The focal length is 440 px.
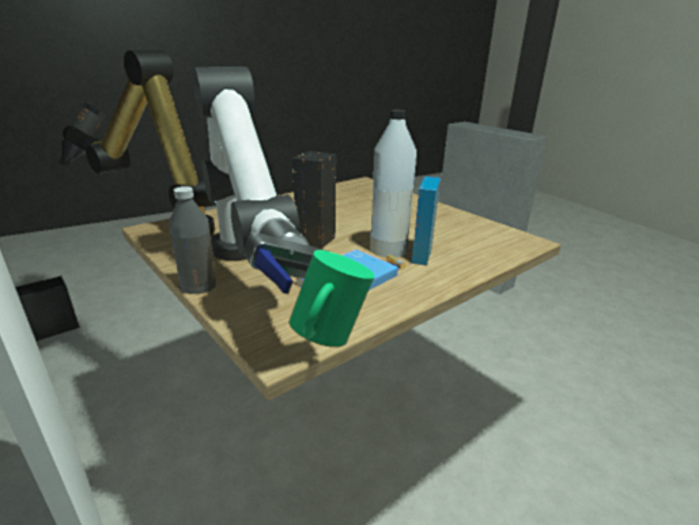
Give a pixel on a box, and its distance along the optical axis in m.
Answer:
(316, 196), 0.987 m

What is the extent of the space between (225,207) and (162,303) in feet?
4.412

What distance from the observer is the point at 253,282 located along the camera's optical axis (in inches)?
35.17

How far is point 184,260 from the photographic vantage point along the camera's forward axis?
32.03 inches

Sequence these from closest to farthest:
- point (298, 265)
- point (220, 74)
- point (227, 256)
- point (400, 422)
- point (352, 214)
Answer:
point (298, 265)
point (220, 74)
point (227, 256)
point (352, 214)
point (400, 422)

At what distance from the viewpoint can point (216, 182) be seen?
2.944 ft

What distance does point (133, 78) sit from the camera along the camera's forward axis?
980 mm

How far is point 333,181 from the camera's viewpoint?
1028mm

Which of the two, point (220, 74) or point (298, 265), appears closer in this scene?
point (298, 265)

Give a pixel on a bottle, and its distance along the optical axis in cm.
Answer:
(192,245), 80.2 cm

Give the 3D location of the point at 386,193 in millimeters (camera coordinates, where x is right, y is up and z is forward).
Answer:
(79, 145, 942)

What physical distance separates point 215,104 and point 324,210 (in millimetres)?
325

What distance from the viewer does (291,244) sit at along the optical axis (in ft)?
1.993

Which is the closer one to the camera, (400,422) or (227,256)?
(227,256)

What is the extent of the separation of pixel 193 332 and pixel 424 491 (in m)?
1.154

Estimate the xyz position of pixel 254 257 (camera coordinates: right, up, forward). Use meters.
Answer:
(-0.121, 0.006, 0.565)

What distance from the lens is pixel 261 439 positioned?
1.385 m

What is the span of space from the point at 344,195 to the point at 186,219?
0.695m

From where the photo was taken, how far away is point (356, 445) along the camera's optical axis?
137.4cm

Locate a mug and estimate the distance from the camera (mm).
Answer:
(340, 302), 482 mm
